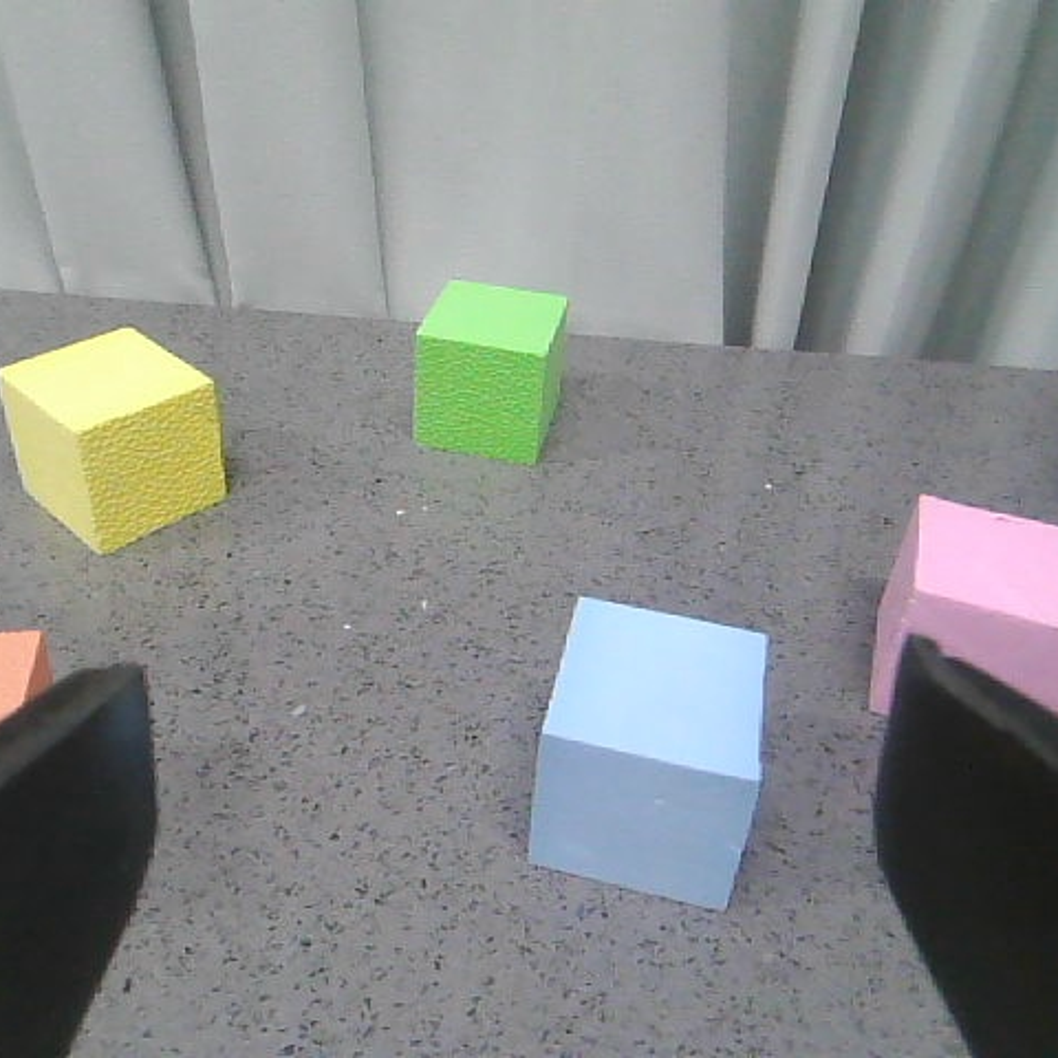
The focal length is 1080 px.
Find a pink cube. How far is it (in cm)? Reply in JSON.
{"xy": [1006, 589], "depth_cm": 36.6}
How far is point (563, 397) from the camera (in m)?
0.568
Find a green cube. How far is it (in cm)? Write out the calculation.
Pixel: (486, 340)
Edge pixels: (474, 453), (499, 288)
Size in the image = sqrt((499 - 474)^2 + (453 - 288)^2) = 167 px
Actual size: about 8.2 cm
Depth = focal length * actual size / size in the image = 1080 * 8.2 / 167 = 53.0 cm
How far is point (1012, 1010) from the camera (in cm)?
8.1
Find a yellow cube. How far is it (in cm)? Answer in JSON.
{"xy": [113, 419], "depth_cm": 41.6}
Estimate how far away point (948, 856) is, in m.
0.090
